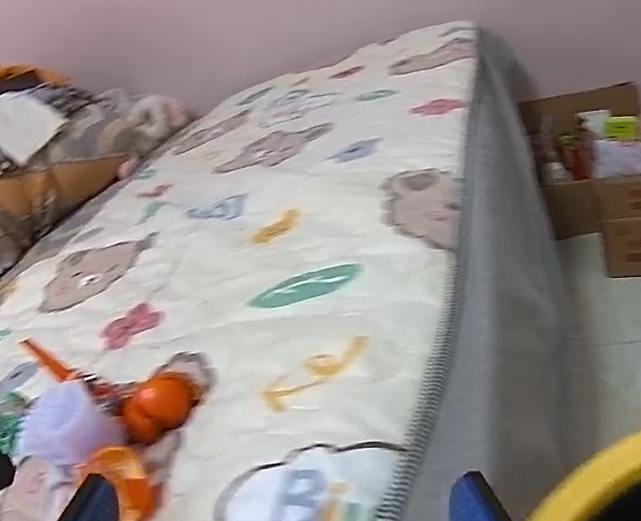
Ranking the point at (198,214) and the point at (172,491) by depth, the farther comes out as the point at (198,214).
The distance between the lens and the point at (262,227) is 27 in.
The camera's distance to the point at (139,191) comes out to 47 in.
The camera sees the point at (601,123) at a depth of 57 in.
